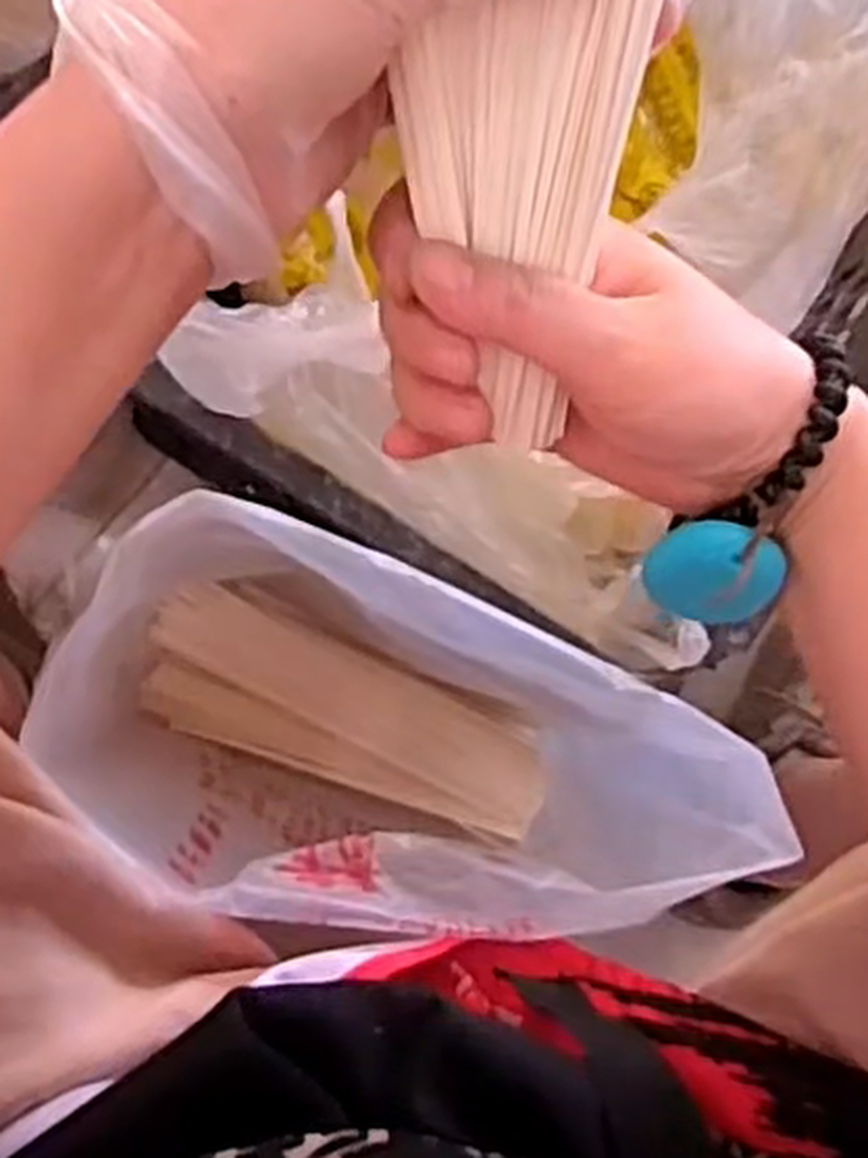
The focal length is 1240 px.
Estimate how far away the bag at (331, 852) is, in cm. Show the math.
Edge pixels: (114, 547), (789, 863)
True size ≈ 36.0 cm
Size in pixels = sqrt((789 - 114)^2 + (863 - 547)^2) = 745 px
Depth = focal length * true size / size in pixels = 1240 * 36.0 / 745 = 59.9 cm
